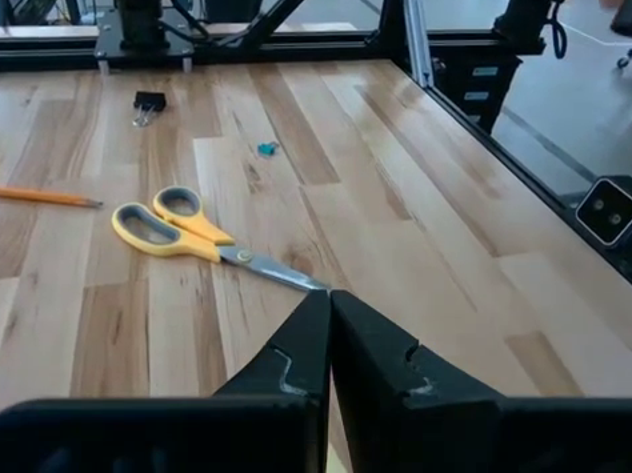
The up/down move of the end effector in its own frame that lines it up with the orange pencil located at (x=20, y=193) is 0.033 meters down.
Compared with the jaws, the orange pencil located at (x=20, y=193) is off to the left.
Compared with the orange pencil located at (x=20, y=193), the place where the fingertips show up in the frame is lower.
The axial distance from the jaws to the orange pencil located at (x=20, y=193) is 0.252 meters.
